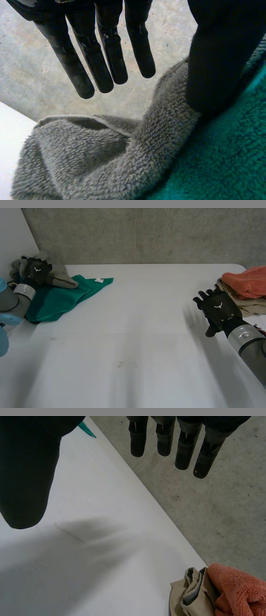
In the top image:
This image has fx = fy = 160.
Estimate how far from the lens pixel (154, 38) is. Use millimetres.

453 mm

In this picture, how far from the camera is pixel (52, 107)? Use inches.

16.5 in

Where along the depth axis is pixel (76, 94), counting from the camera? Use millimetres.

427 mm

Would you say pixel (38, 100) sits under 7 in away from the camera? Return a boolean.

False

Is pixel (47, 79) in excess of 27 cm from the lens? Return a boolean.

True

